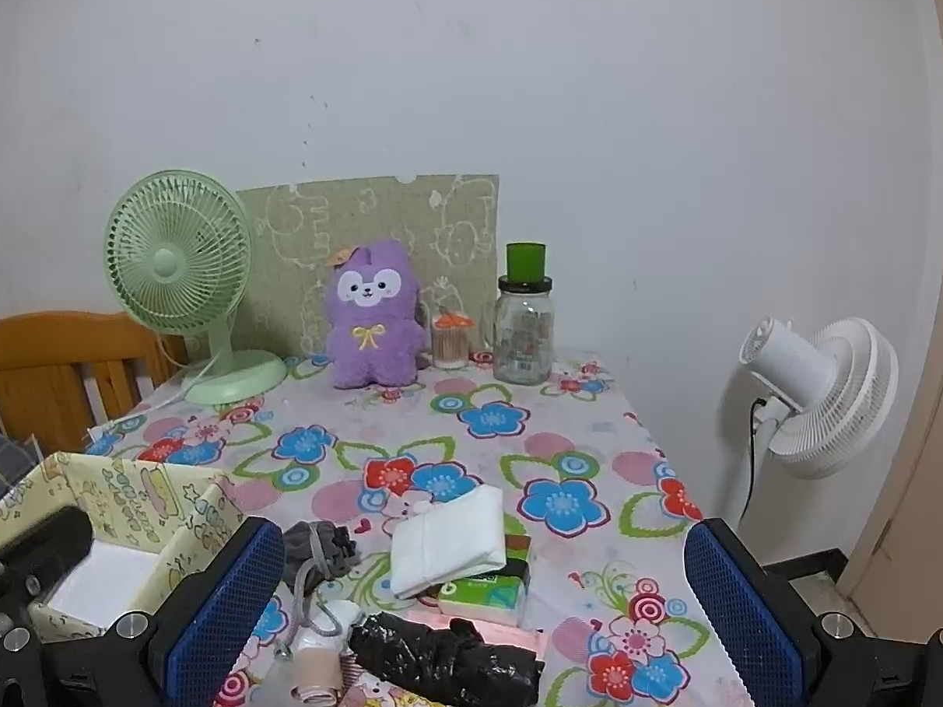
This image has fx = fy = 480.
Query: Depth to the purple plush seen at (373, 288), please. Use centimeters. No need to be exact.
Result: around 65cm
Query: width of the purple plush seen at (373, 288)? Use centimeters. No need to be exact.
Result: around 13cm
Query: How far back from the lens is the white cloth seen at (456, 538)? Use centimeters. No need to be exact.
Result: around 31cm
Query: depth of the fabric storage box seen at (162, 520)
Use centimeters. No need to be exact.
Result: around 30cm
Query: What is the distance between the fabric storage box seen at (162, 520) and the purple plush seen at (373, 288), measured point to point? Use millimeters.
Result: around 441mm
